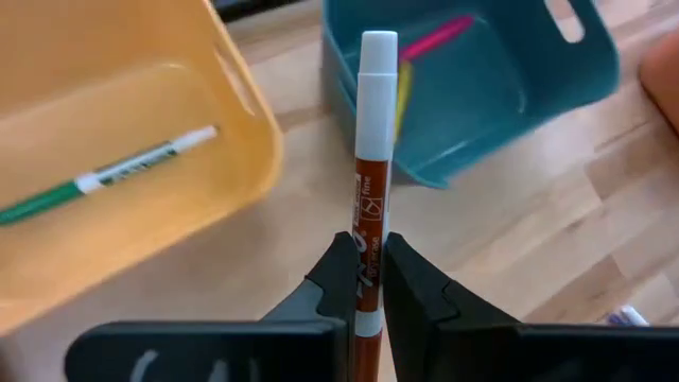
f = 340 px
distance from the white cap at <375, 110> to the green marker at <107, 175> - 0.210 m
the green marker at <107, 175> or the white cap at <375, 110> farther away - The green marker
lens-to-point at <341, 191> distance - 0.266 m
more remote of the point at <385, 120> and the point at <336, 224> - The point at <336, 224>
